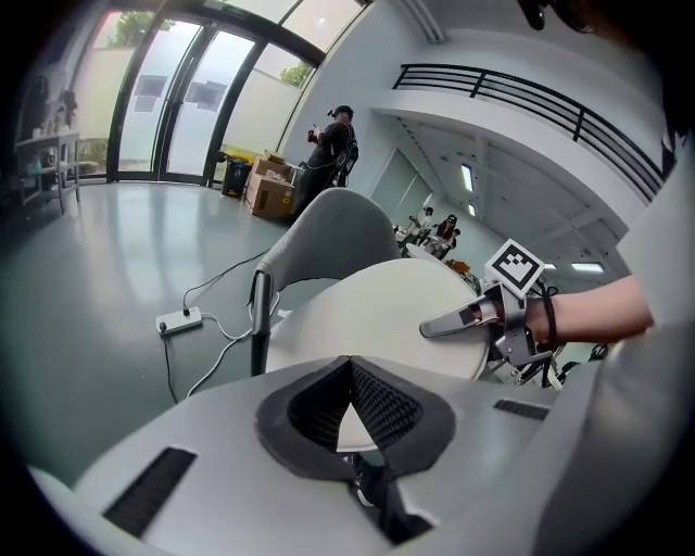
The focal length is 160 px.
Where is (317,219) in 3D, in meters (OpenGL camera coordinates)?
(-0.073, 0.139, -0.378)

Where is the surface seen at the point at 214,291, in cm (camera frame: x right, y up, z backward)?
(-78.1, -8.1, -80.2)

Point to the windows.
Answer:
(245, 106)

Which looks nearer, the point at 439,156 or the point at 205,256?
the point at 205,256

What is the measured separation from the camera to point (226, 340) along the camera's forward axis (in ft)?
2.097

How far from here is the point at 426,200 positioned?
535.1cm

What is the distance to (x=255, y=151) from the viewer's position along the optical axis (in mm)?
2017

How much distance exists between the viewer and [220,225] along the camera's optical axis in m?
1.347

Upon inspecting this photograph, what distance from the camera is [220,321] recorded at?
0.693m

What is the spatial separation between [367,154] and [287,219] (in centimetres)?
226.0

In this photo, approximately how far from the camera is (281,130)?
2.003 m

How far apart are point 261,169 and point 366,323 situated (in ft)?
8.127

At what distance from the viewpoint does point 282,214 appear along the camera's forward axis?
2064 mm

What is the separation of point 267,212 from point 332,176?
951 millimetres

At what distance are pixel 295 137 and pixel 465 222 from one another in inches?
224.38

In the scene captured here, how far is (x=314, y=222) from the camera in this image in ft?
1.219

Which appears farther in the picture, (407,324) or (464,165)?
(464,165)

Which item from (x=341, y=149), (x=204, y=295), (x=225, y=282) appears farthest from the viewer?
(x=341, y=149)

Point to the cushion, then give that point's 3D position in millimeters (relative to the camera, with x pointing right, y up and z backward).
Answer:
(370,310), at (36, -51, -255)
